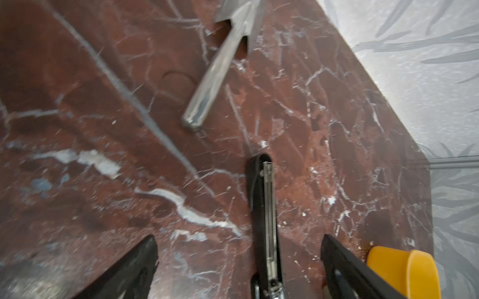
1. Adding atmospheric haze in post, where far objects fade toward gray, which of the metal trowel at (x=243, y=11) or the marble at (x=108, y=176) would fade more toward gray?
the metal trowel
2. From the camera's viewpoint, should the marble at (x=108, y=176) be moved right or left to close the sideways gap to the metal trowel at (x=243, y=11)?
right
3. Measuring the marble at (x=108, y=176)'s sideways offset from the gripper along the camera's left-to-right axis, is it negative or positive?
negative
4. If they were exactly equal in size, which would fill more of the frame: the marble at (x=108, y=176) or the metal trowel at (x=243, y=11)?
the marble
5. If you crop this photo from the top edge downward, is the marble at (x=108, y=176) the last of the two to be cut away, compared with the metal trowel at (x=243, y=11)?
yes
